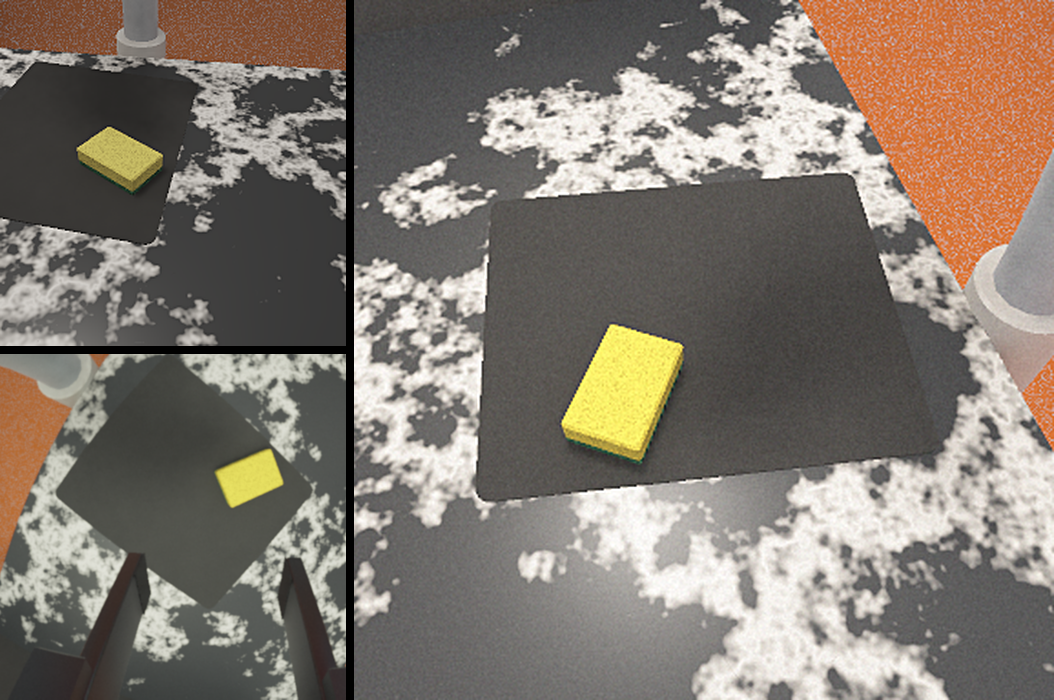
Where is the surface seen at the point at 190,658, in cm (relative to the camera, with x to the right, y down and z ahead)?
(2.7, 25.4, 50.3)

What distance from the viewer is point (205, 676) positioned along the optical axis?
0.52 m

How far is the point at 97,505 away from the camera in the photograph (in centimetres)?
42.4

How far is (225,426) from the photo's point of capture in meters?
0.40

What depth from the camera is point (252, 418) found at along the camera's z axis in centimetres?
39.9

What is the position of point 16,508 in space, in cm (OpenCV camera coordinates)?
(-75.0, -8.4, 119.9)

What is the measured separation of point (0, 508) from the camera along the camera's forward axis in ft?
3.92

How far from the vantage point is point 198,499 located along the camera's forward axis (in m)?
0.43

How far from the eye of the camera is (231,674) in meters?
0.52

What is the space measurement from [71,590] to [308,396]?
1.699ft

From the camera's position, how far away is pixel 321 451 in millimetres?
413

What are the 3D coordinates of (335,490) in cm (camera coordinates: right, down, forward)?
(28.4, -6.6, 43.0)

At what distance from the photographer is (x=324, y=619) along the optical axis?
1.630 ft
